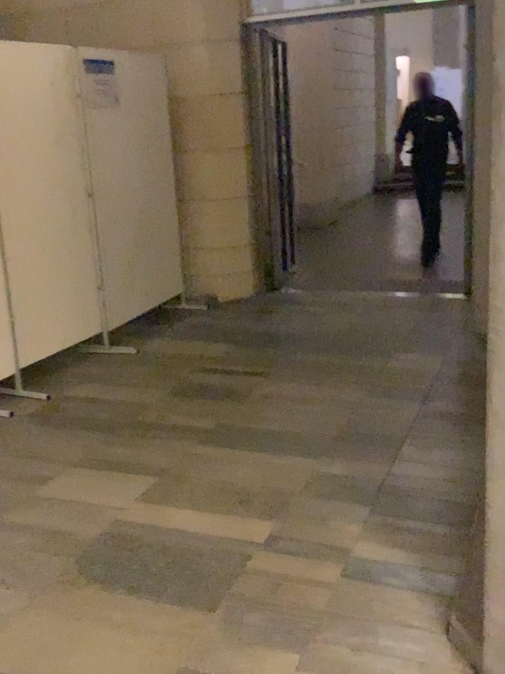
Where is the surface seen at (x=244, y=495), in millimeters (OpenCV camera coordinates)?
(-31, 624, 3170)

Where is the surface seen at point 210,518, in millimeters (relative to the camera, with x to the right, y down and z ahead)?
(-157, 677, 3002)

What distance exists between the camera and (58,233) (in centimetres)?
490

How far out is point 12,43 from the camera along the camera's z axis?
4.42 m

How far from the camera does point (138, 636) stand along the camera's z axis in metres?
2.34

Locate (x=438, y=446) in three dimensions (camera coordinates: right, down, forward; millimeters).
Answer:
(801, 471, 3511)

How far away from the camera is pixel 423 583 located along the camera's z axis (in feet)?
8.33

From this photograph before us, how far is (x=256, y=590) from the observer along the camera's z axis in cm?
254

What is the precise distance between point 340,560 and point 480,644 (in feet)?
2.23

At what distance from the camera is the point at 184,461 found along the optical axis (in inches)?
138

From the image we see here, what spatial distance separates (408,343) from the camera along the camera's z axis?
16.2 feet

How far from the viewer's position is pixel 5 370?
4449 mm

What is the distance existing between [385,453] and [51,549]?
4.78 ft

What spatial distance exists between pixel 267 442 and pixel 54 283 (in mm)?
1952

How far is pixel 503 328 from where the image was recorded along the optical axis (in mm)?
1787
